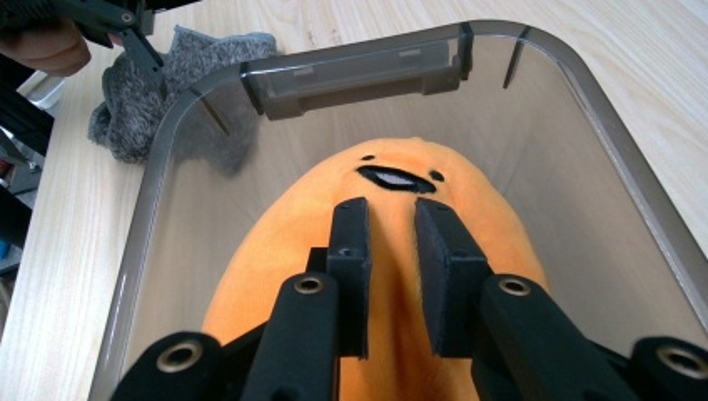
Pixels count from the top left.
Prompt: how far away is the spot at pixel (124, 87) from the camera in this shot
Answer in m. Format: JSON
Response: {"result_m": 0.290}

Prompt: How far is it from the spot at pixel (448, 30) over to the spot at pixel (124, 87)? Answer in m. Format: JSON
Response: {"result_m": 0.264}

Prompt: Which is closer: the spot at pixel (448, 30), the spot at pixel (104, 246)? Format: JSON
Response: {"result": "spot at pixel (448, 30)"}

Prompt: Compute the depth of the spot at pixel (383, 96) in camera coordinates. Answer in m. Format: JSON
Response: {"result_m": 0.169}

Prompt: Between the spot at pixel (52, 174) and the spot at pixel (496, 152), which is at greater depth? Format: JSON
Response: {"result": "spot at pixel (52, 174)"}

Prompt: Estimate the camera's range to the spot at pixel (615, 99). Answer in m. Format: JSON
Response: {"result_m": 0.276}

